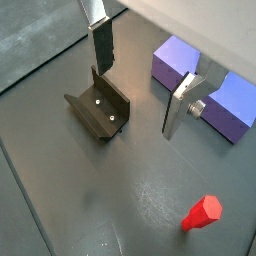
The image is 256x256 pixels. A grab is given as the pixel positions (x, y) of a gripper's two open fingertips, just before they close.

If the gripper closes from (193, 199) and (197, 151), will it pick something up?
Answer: No

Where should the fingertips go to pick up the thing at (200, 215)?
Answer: [[191, 193], [212, 237]]

